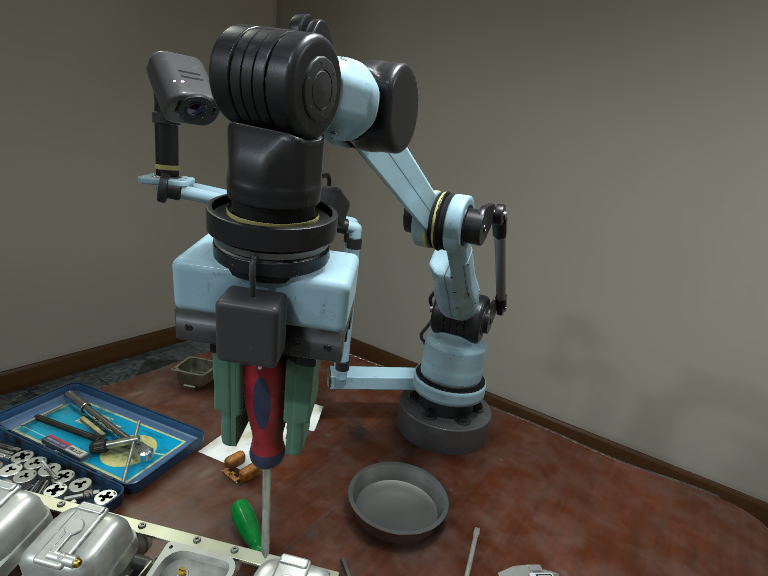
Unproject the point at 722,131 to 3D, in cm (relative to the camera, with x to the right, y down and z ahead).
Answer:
(114.5, -52.9, 159.3)

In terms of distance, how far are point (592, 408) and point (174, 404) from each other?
1762 mm

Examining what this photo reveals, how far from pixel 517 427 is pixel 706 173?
1350 mm

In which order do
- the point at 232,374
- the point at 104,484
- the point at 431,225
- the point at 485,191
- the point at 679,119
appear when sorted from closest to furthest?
the point at 232,374 → the point at 431,225 → the point at 104,484 → the point at 679,119 → the point at 485,191

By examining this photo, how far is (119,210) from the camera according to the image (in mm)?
2190

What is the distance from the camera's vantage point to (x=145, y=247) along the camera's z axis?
2338mm

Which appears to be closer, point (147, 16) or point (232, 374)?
point (232, 374)

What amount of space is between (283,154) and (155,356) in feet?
8.30

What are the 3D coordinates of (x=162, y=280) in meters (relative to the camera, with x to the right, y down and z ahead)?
(-1.157, -0.039, 2.460)

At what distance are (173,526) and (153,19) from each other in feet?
7.46

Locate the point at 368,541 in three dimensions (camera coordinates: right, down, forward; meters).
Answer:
(-0.019, 0.306, 0.569)

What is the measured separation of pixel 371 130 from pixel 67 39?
218.2cm

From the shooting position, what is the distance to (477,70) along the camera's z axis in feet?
6.66

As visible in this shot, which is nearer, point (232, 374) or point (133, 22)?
point (232, 374)

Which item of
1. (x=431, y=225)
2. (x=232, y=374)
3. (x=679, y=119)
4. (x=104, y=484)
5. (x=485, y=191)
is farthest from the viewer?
(x=485, y=191)

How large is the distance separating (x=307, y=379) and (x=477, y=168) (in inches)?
77.65

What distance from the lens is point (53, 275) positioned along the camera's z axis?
2.03 metres

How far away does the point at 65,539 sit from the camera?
35.9 centimetres

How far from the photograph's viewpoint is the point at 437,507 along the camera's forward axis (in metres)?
0.62

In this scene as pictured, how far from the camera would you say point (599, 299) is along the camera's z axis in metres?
1.91

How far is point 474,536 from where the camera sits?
1.901 feet

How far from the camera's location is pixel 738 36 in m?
1.53

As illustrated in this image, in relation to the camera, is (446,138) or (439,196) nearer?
(439,196)
